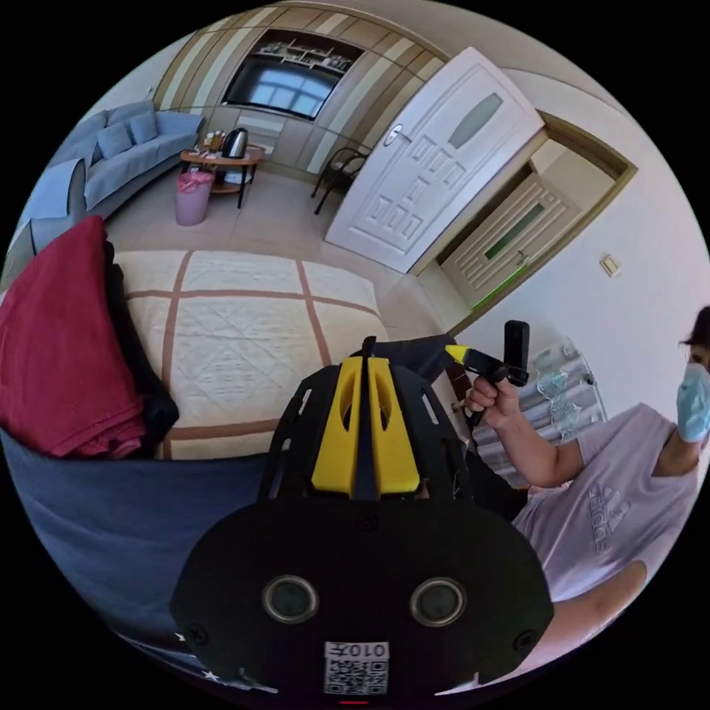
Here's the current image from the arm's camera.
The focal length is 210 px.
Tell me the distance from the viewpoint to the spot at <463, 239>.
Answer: approximately 2431 millimetres
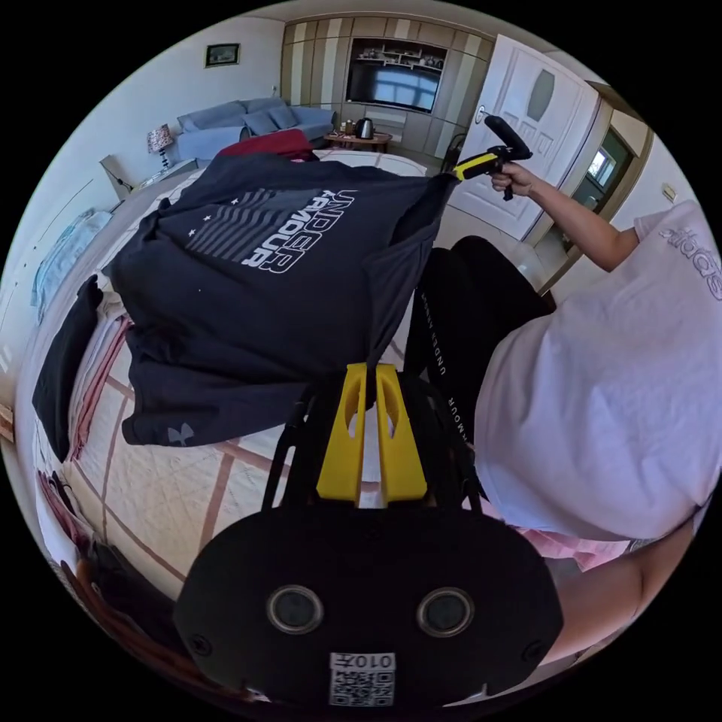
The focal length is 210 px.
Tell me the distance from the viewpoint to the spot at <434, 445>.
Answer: approximately 75 millimetres
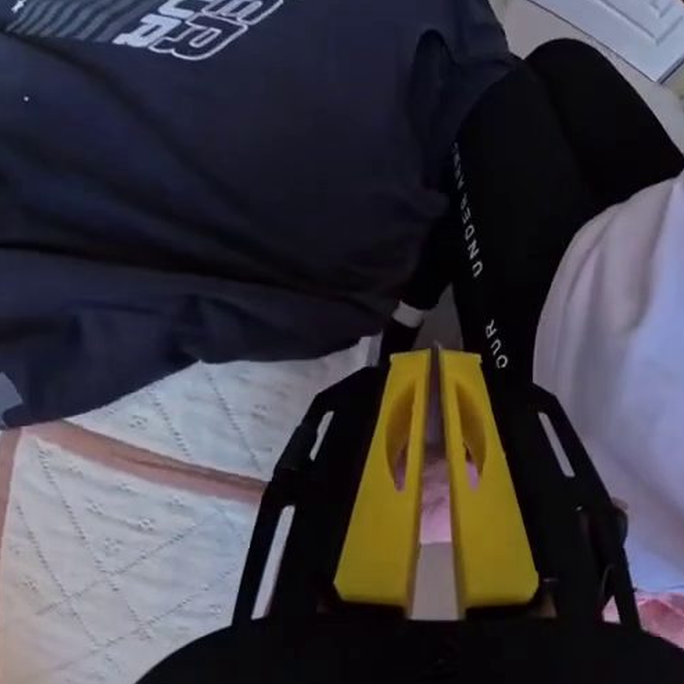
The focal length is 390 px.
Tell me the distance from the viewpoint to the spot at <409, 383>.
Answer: approximately 107 millimetres
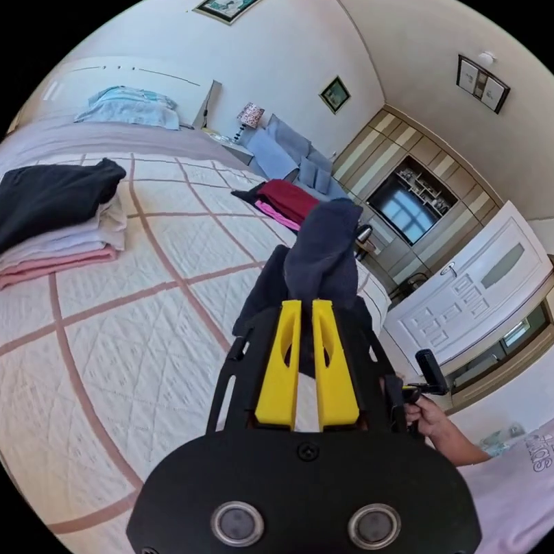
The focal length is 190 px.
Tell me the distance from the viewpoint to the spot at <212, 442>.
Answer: approximately 43 millimetres
